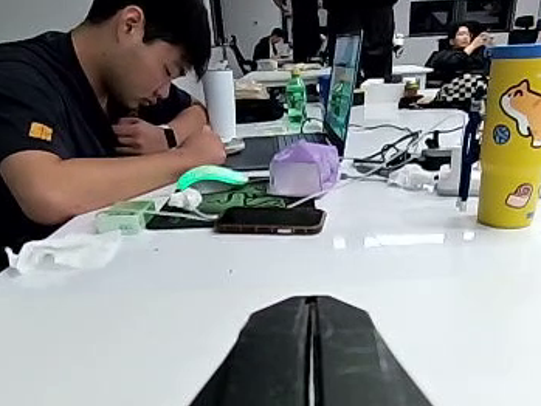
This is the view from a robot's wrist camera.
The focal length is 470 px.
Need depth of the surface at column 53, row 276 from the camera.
20.5 in
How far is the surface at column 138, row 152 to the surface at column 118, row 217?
17.8 in
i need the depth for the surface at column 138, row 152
42.3 in
